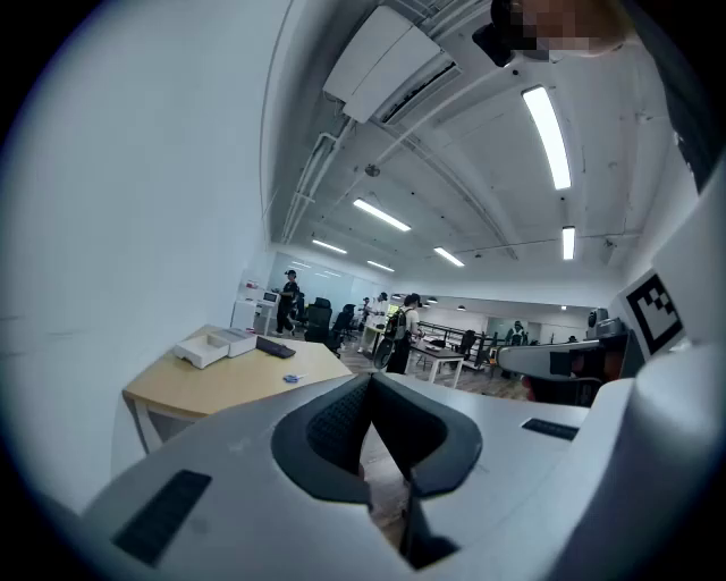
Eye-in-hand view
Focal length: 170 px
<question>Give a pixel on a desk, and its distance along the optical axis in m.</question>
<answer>(226, 384), 0.50 m</answer>
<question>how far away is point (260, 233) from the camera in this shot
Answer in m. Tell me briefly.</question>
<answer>2.50 m or so.</answer>
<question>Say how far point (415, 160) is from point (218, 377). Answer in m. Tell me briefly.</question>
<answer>~3.27 m</answer>
